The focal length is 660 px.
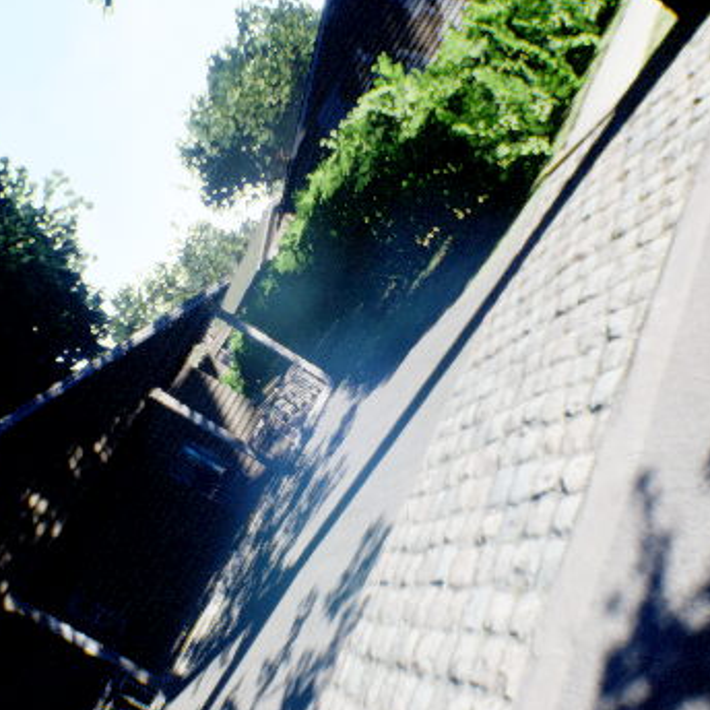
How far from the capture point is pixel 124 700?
659 inches

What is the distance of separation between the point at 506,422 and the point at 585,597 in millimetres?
2348

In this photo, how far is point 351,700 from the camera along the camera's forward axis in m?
5.83

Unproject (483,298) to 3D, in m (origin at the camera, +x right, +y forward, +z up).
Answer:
(1.74, 9.38, 0.79)

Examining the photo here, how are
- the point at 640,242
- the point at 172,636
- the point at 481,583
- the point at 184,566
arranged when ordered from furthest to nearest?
the point at 184,566, the point at 172,636, the point at 640,242, the point at 481,583

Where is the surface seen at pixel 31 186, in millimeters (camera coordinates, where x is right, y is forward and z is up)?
(-16172, 31481, 8368)

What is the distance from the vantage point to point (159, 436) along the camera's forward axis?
19.0 m

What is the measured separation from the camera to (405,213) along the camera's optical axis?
11056 millimetres

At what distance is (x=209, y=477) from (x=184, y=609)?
494 inches

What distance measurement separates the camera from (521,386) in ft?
21.0

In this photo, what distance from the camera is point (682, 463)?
13.1 ft

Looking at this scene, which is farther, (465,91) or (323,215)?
(323,215)

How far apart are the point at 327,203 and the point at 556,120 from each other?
4425mm

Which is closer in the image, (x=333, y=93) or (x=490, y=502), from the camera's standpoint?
(x=490, y=502)

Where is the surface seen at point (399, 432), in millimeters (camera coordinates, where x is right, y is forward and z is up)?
(566, 9303, -1079)

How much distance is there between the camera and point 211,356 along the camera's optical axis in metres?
52.7

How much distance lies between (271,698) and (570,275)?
587cm

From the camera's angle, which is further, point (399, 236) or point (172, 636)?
point (172, 636)

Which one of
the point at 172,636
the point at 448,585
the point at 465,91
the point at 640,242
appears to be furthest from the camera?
the point at 172,636

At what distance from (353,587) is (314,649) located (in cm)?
83

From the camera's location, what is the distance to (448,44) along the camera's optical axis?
34.5 feet

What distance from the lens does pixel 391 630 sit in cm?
592

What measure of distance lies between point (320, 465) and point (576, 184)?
22.3ft
